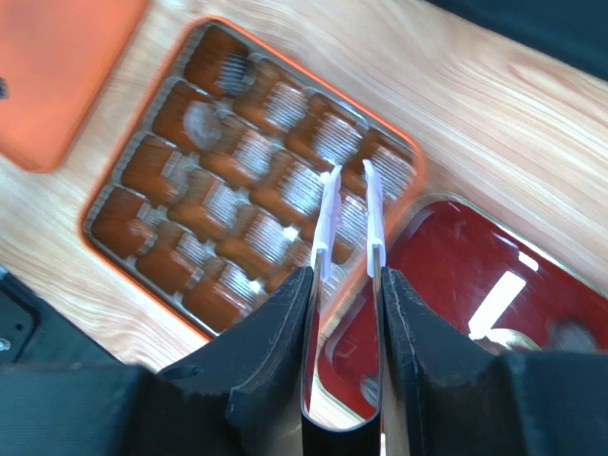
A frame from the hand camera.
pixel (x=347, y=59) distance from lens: 350 mm
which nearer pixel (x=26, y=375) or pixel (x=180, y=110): Pixel (x=26, y=375)
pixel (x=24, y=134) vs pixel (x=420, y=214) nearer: Pixel (x=420, y=214)
